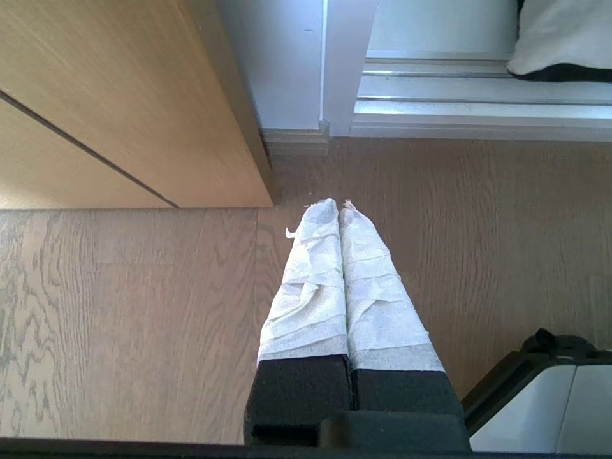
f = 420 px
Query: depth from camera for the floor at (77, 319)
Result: around 63.3 cm
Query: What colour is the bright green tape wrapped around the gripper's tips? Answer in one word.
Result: White
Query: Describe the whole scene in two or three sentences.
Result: A gripper with two black jaws, their tips wrapped in whitish tape, points out over a brown wood-grain floor. A light wooden panel or piece of furniture stands at the upper left, beside a white wall and a pale frame with metallic-looking tracks. A white and black object is at the lower right, and part of another white and dark object shows at the upper right.
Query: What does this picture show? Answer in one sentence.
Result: It shows a view down past a gripper with tape-wrapped tips to an indoor wood-look floor, with a wooden panel and a pale frame beyond.
